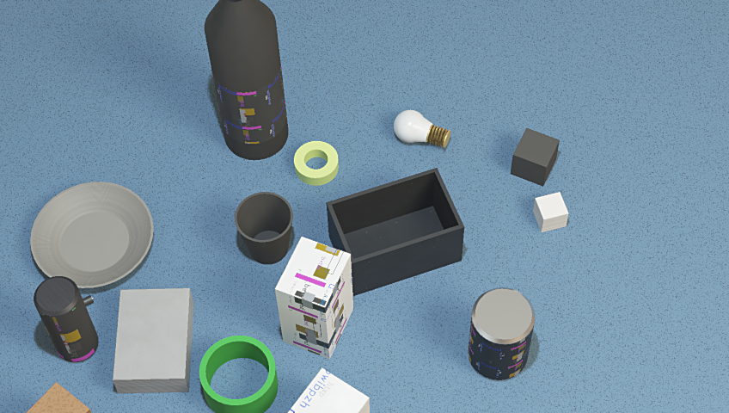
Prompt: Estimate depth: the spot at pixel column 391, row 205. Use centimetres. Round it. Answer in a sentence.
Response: Relative to the camera, the spot at pixel column 391, row 205 sits at a depth of 179 centimeters.

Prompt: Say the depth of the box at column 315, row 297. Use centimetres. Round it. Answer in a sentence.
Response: The distance from the camera to the box at column 315, row 297 is 161 centimeters.

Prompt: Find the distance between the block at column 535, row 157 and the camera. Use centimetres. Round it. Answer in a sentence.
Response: The camera sees the block at column 535, row 157 at a depth of 181 centimeters.

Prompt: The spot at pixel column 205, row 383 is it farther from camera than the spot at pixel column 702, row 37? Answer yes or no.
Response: no

